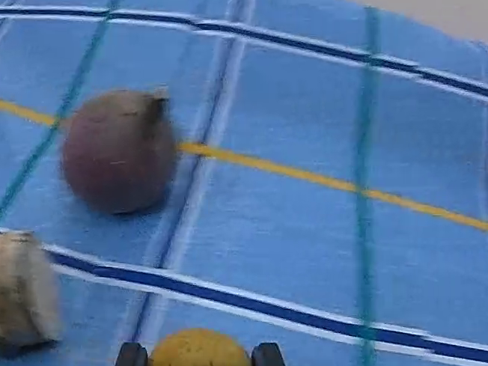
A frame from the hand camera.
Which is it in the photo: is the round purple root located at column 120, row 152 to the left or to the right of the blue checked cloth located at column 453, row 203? left
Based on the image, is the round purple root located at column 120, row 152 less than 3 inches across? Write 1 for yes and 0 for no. 1
